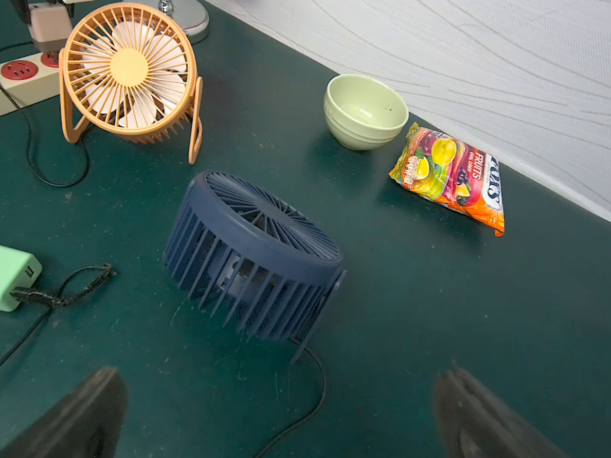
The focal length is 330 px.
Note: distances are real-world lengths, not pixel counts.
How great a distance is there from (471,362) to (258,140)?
342mm

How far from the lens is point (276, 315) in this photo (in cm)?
23.9

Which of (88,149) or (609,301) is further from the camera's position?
(609,301)

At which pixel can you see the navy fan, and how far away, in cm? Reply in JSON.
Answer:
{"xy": [251, 251], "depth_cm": 20.5}

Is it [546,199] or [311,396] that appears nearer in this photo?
[311,396]

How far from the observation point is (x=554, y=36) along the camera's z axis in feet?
1.539

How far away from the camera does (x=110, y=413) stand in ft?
0.275

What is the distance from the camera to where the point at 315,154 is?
0.465m

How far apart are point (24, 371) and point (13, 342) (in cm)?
2.5

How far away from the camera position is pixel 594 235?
53.7cm

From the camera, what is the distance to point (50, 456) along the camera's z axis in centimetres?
6.2

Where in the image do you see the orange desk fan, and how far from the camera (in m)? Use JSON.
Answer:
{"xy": [128, 69], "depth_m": 0.322}

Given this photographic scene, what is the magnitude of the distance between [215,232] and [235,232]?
13mm

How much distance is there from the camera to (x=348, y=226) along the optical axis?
405mm

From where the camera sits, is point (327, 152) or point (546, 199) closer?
point (327, 152)

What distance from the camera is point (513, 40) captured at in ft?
1.600

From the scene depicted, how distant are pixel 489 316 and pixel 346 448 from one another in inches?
8.56

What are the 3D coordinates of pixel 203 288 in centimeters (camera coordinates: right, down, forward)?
(-8.2, 4.3, 25.5)

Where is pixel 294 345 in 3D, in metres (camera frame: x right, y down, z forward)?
(-0.012, 0.099, 0.308)
